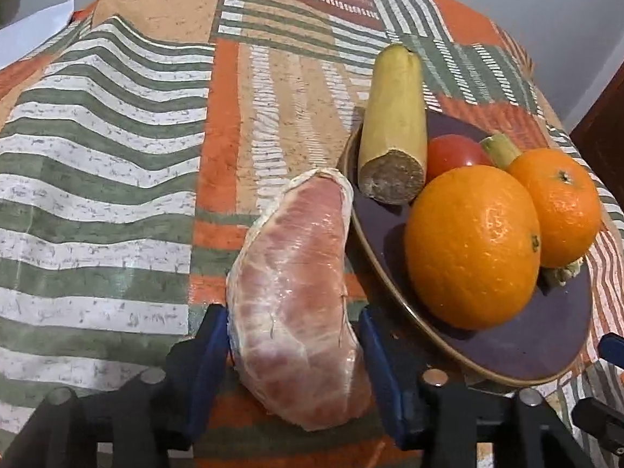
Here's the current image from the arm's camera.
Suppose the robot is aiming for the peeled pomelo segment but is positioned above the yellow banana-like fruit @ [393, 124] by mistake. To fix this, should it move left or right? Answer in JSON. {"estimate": "left"}
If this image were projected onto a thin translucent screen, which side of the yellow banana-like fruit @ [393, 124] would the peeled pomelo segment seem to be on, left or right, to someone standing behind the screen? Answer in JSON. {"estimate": "right"}
